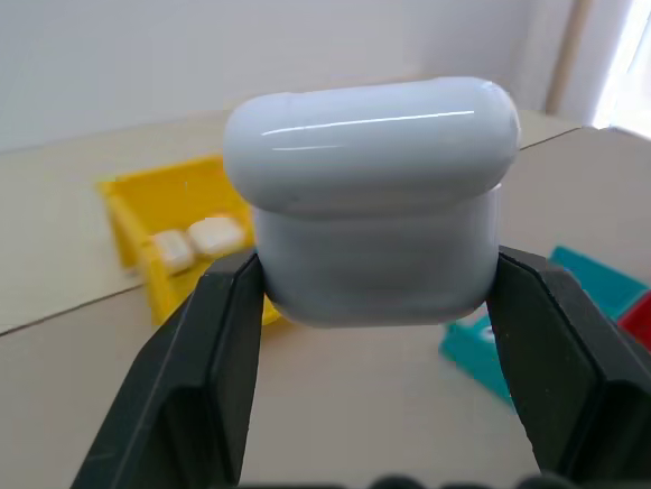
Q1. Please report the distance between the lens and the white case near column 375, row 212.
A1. 7.9 centimetres

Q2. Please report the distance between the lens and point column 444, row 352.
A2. 29.7 centimetres

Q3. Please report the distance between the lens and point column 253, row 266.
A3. 9.0 centimetres

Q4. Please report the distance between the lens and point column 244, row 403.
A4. 7.9 centimetres

